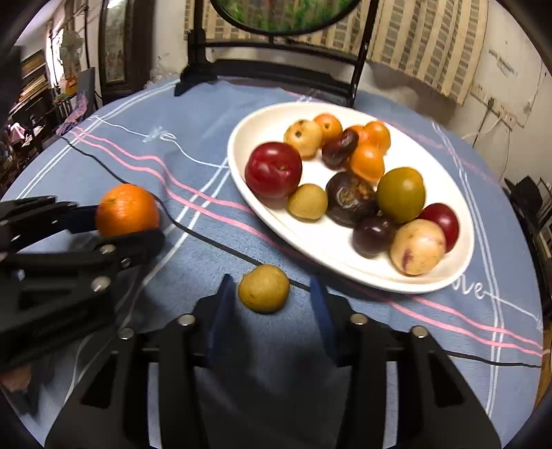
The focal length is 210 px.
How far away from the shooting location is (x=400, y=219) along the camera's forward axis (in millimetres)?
127

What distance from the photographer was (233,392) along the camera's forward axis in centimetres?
8.6

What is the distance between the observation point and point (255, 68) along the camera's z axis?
33.7cm

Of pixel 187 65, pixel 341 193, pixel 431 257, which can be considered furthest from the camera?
pixel 187 65

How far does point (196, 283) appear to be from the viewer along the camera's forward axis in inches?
4.86

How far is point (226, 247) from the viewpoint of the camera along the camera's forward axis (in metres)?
0.140

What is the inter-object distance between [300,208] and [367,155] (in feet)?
0.304

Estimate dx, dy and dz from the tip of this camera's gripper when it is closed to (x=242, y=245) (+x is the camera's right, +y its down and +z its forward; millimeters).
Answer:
(-22, -23, 12)

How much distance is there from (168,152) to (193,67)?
31.4 cm

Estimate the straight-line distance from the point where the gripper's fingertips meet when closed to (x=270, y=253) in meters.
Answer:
0.021

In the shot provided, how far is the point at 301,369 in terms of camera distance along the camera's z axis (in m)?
0.097

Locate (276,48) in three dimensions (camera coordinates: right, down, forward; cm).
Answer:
(0.7, -32.6, 29.2)

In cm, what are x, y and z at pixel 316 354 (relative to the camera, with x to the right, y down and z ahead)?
(2.4, 7.3, 10.2)

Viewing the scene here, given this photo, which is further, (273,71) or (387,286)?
(273,71)

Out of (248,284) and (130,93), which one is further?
(130,93)

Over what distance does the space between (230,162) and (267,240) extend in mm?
60

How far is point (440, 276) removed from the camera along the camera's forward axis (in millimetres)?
110

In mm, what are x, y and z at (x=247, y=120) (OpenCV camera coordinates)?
(-25, -103, 190)

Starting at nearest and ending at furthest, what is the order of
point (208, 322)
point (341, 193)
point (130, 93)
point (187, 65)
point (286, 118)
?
1. point (208, 322)
2. point (341, 193)
3. point (286, 118)
4. point (187, 65)
5. point (130, 93)

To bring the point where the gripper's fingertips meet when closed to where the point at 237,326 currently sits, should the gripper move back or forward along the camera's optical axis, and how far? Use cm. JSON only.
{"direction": "back", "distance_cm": 1.9}

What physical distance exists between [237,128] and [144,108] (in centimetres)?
25.2

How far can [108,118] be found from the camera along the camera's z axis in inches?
10.07

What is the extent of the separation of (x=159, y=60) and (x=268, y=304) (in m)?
1.643

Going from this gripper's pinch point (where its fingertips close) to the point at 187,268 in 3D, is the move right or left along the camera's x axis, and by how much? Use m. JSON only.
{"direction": "left", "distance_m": 0.057}

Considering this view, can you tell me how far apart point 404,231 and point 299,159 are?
0.086 meters

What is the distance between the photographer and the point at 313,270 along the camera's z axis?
0.442ft
